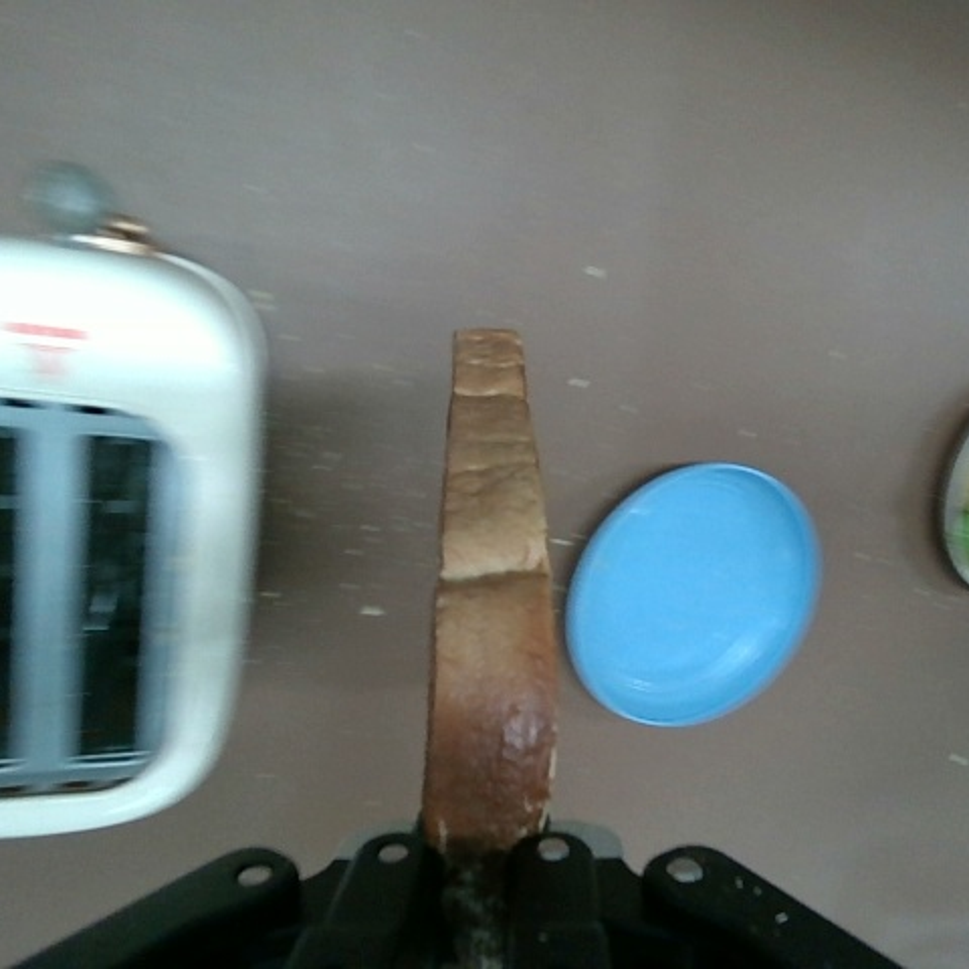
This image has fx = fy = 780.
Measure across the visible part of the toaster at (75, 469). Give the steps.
Actual span ≈ 22.2 cm
Edges: (75, 235), (75, 828)
Span in the image = 828 - 235 = 593 px
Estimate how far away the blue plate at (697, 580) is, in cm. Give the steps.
Actual span ≈ 19.7 cm
Edges: (631, 717), (754, 472)
Span in the image = √((754 - 631)² + (717 - 472)²) = 274 px
Depth = focal length · actual span / span in the image = 780 · 19.7 / 274 = 56.1 cm
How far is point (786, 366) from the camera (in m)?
0.556
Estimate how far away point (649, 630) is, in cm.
56.7
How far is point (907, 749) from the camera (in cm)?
71.1
